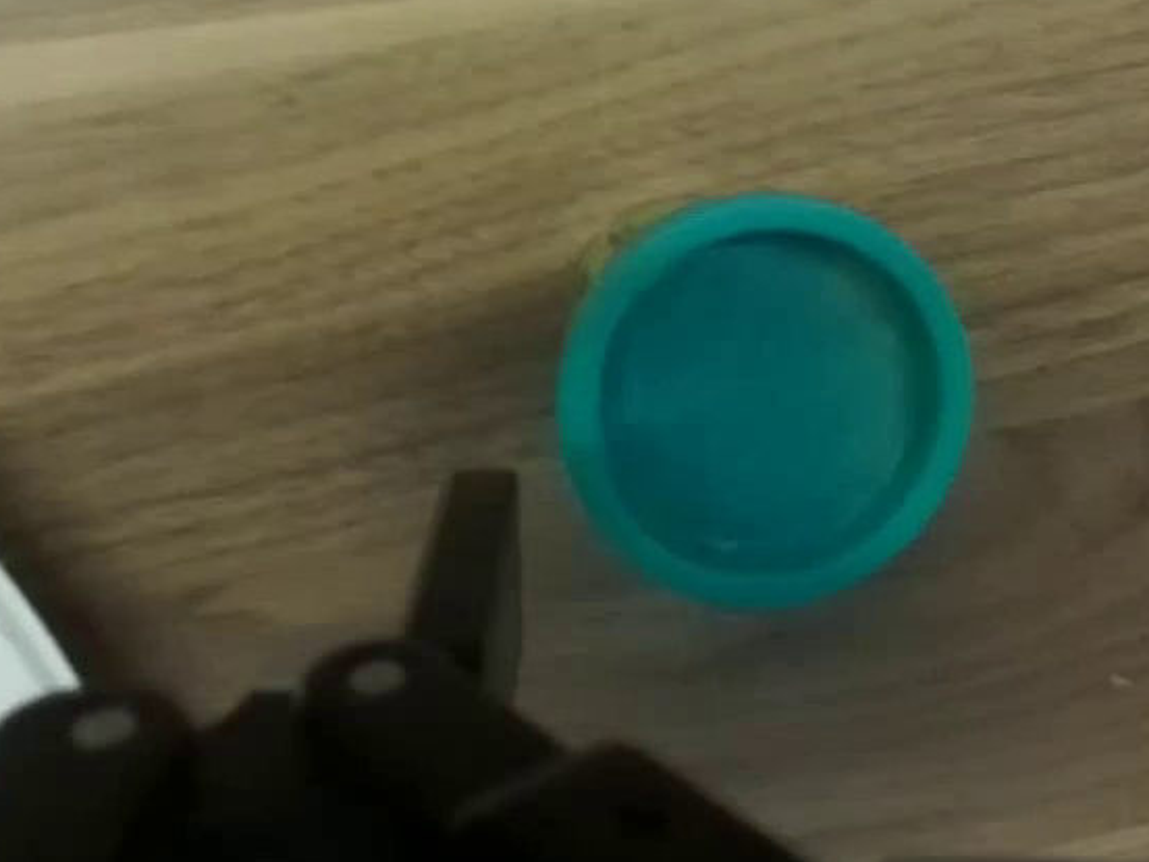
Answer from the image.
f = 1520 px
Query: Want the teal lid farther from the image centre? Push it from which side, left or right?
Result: Left.
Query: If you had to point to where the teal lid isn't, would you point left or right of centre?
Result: Left.
